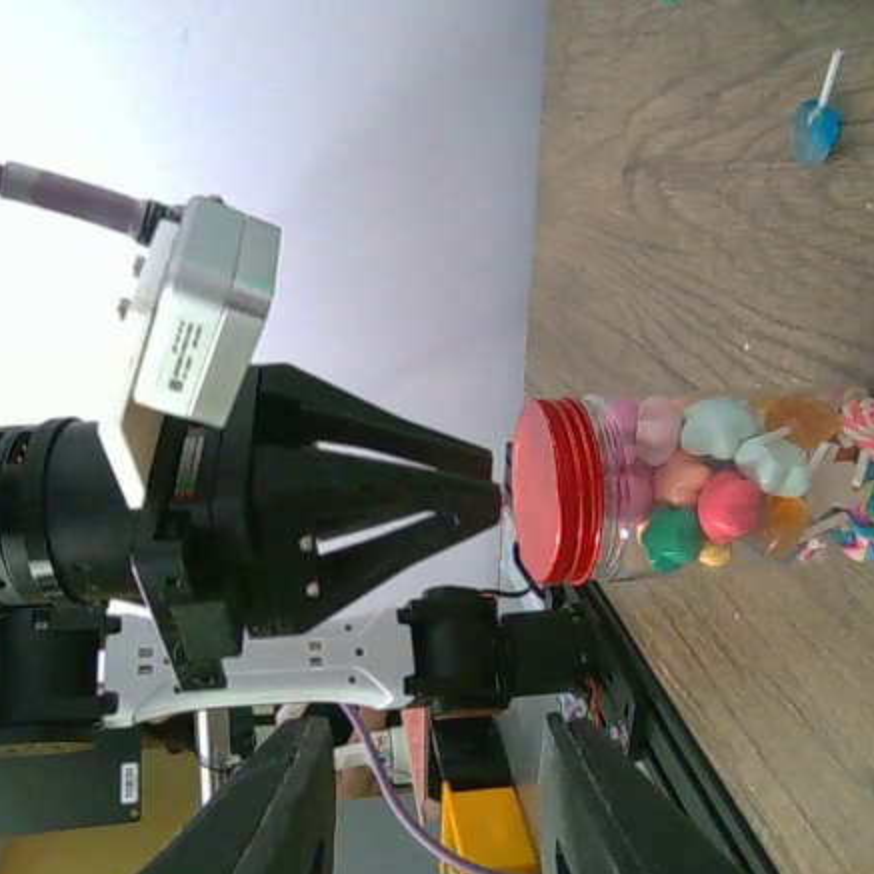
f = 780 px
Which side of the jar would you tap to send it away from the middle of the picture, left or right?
Left
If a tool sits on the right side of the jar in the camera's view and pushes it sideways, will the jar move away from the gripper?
No
